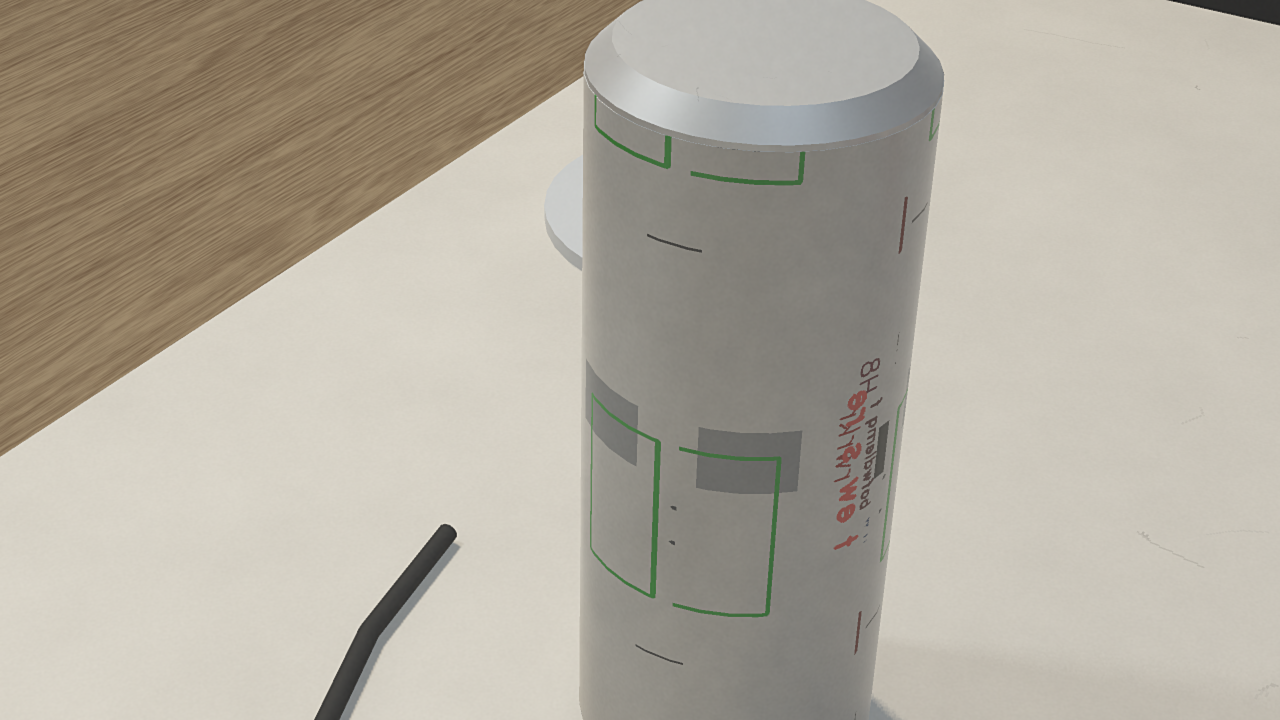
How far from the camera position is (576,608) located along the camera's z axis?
379mm

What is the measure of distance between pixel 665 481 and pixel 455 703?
0.083 m

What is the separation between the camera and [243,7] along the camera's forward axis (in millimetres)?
2358

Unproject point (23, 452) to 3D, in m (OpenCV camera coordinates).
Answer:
(-0.134, 0.020, 0.418)

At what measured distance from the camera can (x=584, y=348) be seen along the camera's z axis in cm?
30.4

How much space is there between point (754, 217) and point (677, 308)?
0.065 feet

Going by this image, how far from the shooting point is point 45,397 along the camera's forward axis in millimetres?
1644

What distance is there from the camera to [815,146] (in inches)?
10.32

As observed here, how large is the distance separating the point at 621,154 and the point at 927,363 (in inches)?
7.80

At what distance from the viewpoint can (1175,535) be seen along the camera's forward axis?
1.320 ft

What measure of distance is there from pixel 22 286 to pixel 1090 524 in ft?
5.079

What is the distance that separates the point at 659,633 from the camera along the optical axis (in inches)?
12.34

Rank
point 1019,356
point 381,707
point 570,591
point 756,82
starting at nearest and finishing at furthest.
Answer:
point 756,82
point 381,707
point 570,591
point 1019,356

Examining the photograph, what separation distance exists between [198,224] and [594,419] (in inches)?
65.36

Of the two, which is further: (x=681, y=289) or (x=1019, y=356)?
(x=1019, y=356)

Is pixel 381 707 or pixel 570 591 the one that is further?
pixel 570 591

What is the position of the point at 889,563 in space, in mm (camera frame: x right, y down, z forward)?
(51, 42, 393)

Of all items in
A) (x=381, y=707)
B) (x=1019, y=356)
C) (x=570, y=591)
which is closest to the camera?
(x=381, y=707)

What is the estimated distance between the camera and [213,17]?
2.331 m

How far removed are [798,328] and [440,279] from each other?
21.8 centimetres

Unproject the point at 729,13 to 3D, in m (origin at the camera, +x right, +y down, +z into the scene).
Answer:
(0.013, -0.052, 0.289)

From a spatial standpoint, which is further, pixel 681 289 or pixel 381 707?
pixel 381 707

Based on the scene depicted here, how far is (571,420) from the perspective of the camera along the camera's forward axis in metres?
0.433
